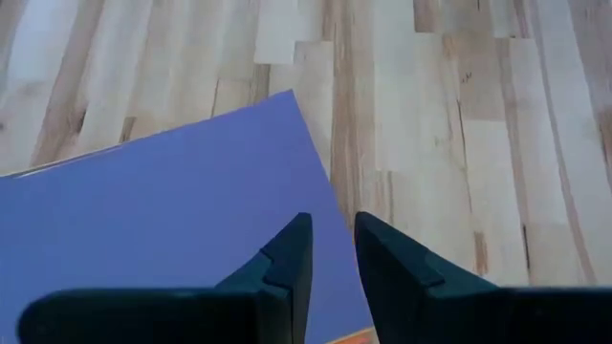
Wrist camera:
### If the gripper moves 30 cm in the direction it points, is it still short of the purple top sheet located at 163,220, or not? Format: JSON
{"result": false}

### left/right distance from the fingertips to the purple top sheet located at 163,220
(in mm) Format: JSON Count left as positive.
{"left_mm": 150}

